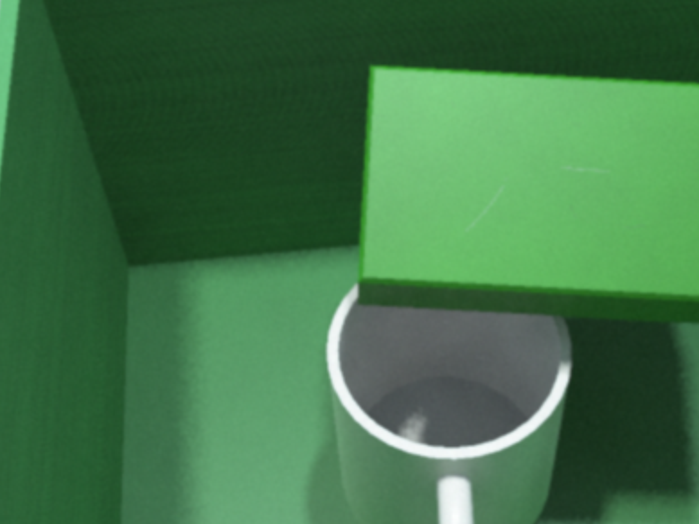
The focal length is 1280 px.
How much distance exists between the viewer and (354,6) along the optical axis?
40.9cm

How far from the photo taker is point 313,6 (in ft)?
1.337

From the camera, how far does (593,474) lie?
454 millimetres

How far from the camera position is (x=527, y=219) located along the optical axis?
14.28 inches

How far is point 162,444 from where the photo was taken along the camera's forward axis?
469mm

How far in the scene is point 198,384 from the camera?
0.483 m

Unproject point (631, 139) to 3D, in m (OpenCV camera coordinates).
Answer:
(0.081, -0.036, 0.367)

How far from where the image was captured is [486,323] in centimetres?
43.9

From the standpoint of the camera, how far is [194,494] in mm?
457

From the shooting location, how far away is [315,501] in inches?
17.84
